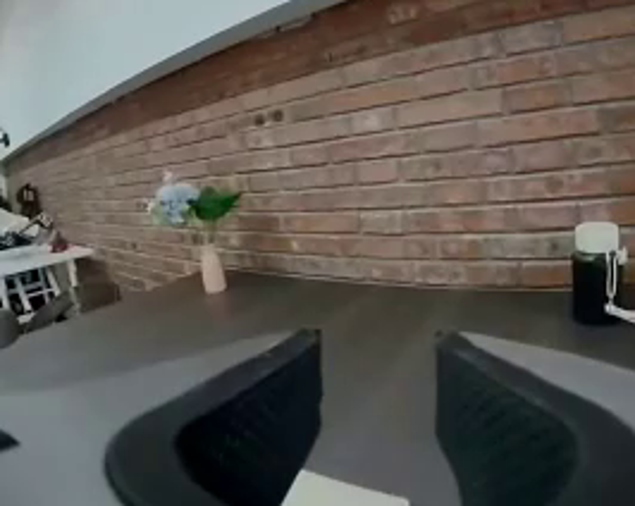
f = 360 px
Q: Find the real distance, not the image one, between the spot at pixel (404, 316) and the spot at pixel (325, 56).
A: about 624 mm
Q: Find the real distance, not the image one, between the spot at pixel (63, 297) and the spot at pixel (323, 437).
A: about 1528 mm
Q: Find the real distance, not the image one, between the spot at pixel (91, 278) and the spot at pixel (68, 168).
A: about 678 mm
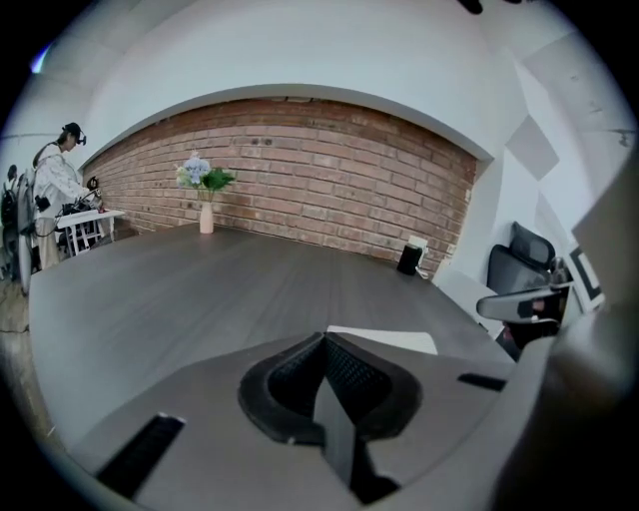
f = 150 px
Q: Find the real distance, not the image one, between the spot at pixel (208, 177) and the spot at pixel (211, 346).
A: about 618 mm
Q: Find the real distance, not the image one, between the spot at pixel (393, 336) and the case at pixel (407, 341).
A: about 23 mm
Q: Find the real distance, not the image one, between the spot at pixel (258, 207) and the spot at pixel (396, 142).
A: about 722 mm
